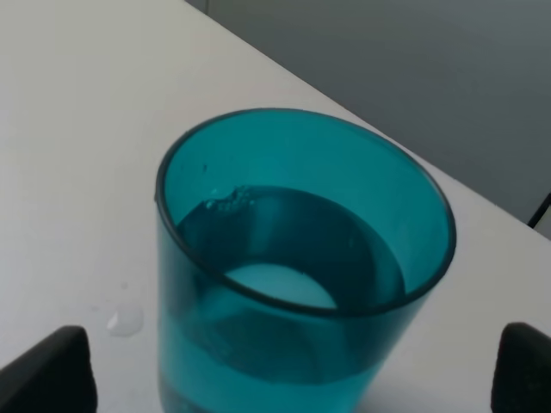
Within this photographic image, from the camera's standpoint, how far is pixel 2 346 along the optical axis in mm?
180
